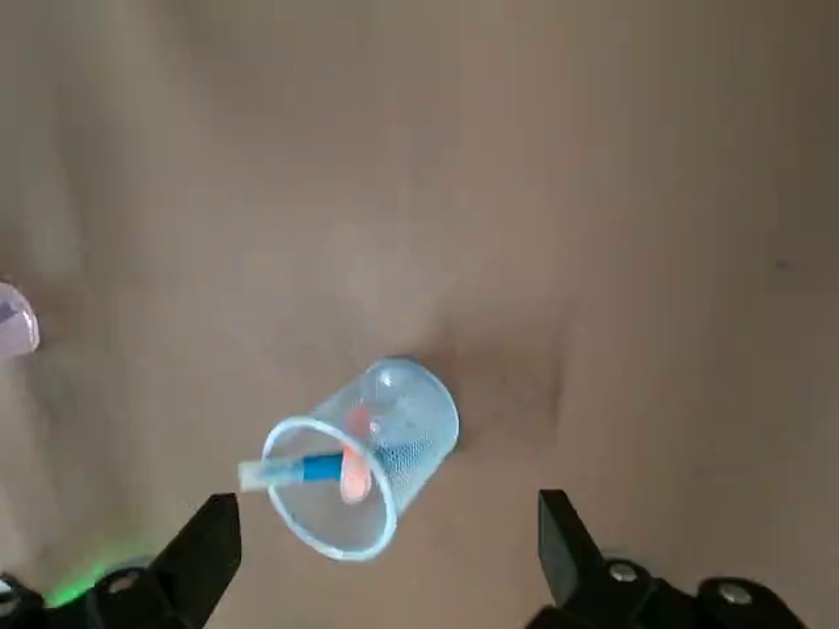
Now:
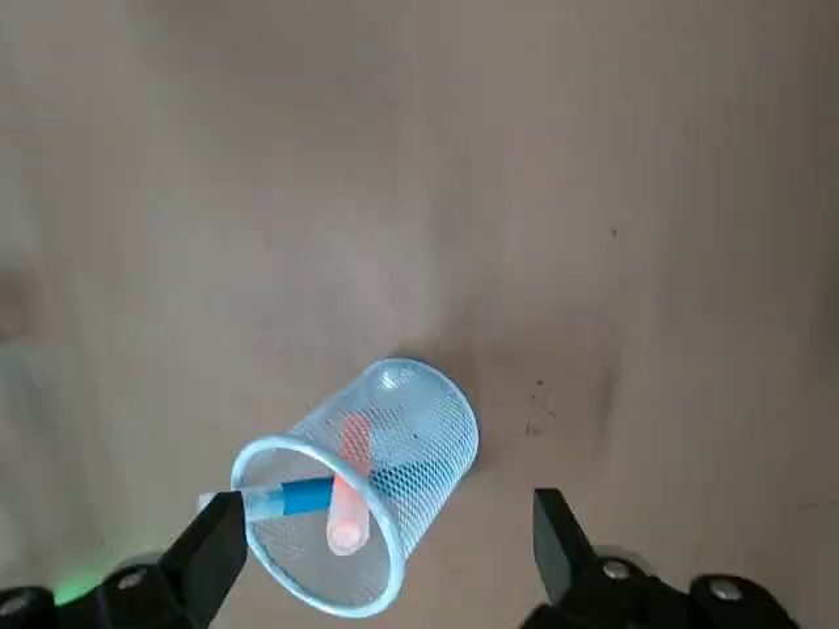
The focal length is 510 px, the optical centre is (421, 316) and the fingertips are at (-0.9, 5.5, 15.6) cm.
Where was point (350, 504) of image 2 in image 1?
[357, 468]
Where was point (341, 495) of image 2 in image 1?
[350, 463]
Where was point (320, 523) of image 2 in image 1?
[331, 488]
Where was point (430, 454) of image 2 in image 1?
[420, 438]
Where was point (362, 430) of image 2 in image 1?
[366, 416]
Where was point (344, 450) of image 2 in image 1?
[351, 428]
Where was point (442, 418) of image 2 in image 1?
[430, 410]
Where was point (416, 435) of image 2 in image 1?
[409, 424]
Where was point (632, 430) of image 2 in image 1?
[578, 414]
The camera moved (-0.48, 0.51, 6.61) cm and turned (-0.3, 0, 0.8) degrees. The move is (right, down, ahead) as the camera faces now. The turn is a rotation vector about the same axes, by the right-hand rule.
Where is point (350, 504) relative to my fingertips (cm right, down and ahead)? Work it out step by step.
Match in image 1: (357, 468)
Lens distortion: small
With the camera's turn undone = (357, 468) rotated by (0.3, 0, -0.8) degrees = (359, 466)
Disparity in y = 466 − 504 = -38 px
Pixels from centre = 466 − 316 = 150 px
Depth = (focal length × move down − pixels from centre × move ahead) / disparity = (510 × 0.51 − 150 × 6.61) / (-38) = (260.1 − 991.5) / (-38) = -731.4 / (-38) = 19.2 cm
Right of the camera = (x − centre x) × depth / focal length = (350 − 421) × 19.2 / 510 = -2.7 cm
Down from the camera = (y − centre y) × depth / focal length = (504 − 316) × 19.2 / 510 = 7.1 cm
From the fingertips = (right, down, depth) − fingertips = (-2.7, 7.1, 19.2) − (-0.9, 5.5, 15.6) = (-1.8, 1.6, 3.6) cm
Is that point where the fingertips would close? no
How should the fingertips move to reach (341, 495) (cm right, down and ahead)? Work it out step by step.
Match in image 1: (350, 463)
Lens distortion: small
With the camera's turn undone = (350, 463) rotated by (0.3, 0, -0.8) degrees = (352, 461)
Disparity in y = 461 − 495 = -34 px
Pixels from centre = 461 − 316 = 145 px
Depth = (focal length × move down − pixels from centre × move ahead) / disparity = (510 × 0.51 − 145 × 6.61) / (-34) = (260.1 − 958.45) / (-34) = -698.35 / (-34) = 20.5 cm
Right of the camera = (x − centre x) × depth / focal length = (341 − 421) × 20.5 / 510 = -3.2 cm
Down from the camera = (y − centre y) × depth / focal length = (495 − 316) × 20.5 / 510 = 7.2 cm
From the fingertips = (right, down, depth) − fingertips = (-3.2, 7.2, 20.5) − (-0.9, 5.5, 15.6) = (-2.3, 1.7, 4.9) cm
Is that point where the fingertips would close? no
